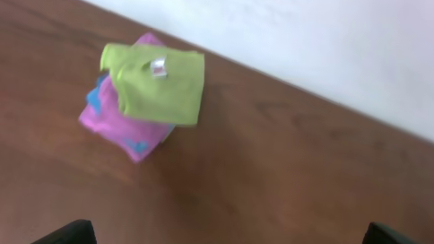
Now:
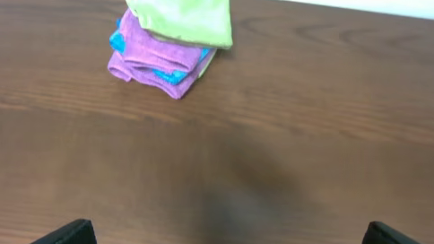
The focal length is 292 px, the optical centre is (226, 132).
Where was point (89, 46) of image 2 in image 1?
[65, 83]
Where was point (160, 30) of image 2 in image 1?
[136, 114]
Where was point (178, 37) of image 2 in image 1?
[151, 119]
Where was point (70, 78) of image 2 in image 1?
[40, 116]
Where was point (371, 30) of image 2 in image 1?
[319, 118]
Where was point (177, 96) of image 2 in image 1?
[137, 159]
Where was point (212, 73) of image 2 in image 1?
[173, 139]
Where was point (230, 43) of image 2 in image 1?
[195, 122]
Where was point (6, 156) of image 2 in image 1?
out of view
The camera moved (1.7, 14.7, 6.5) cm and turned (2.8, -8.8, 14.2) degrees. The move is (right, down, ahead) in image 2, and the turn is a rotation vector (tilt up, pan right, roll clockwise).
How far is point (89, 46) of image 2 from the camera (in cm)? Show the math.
Same point in image 1: (65, 83)
Lens distortion: small
With the camera's turn undone = (65, 83) rotated by (-2.8, 8.8, -14.2) degrees = (115, 133)
Disparity in y = 133 − 46 = 87 px
Pixels from centre = 133 − 132 = 1 px
Depth = (focal length × move down − pixels from centre × move ahead) / disparity = (292 × 14.7 − 1 × 6.5) / 87 = (4292.4 − 6.5) / 87 = 4285.9 / 87 = 49.3 cm
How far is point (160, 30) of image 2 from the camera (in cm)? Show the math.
Same point in image 1: (136, 114)
Lens distortion: small
With the camera's turn undone = (136, 114) rotated by (-2.8, 8.8, -14.2) degrees = (183, 145)
Disparity in y = 145 − 30 = 115 px
Pixels from centre = 145 − 132 = 13 px
Depth = (focal length × move down − pixels from centre × move ahead) / disparity = (292 × 14.7 − 13 × 6.5) / 115 = (4292.4 − 84.5) / 115 = 4207.9 / 115 = 36.6 cm
